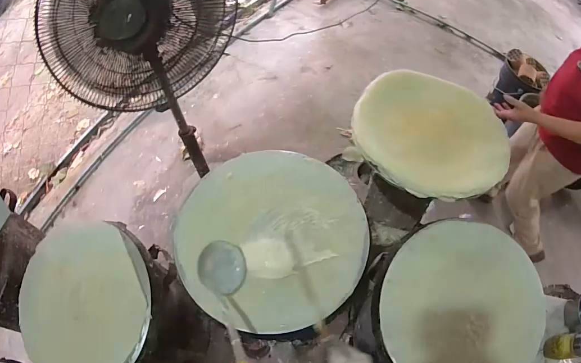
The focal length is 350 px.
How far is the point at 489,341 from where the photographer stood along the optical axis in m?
0.544

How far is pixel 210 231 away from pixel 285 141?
1242 millimetres

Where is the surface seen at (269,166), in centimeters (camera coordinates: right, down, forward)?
(-4.6, -3.3, 76.8)

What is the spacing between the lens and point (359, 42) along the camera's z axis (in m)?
2.240

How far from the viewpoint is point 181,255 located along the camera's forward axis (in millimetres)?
663

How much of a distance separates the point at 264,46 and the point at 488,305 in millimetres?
2063

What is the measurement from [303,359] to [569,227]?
172.7cm

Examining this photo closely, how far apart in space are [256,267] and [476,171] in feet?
1.691

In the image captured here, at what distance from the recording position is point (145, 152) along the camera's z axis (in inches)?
72.51

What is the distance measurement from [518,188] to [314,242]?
3.022 ft

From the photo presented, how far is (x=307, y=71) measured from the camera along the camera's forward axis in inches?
81.77

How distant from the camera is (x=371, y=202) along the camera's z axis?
1.004 m

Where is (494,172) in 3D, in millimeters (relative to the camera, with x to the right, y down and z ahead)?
(458, -30, 684)

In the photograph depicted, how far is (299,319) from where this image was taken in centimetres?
58.6

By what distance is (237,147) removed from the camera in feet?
6.060

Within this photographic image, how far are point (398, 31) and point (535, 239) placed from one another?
1.812m

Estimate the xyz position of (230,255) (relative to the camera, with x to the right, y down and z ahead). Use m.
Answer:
(-0.113, 0.138, 0.632)

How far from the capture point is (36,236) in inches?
32.74
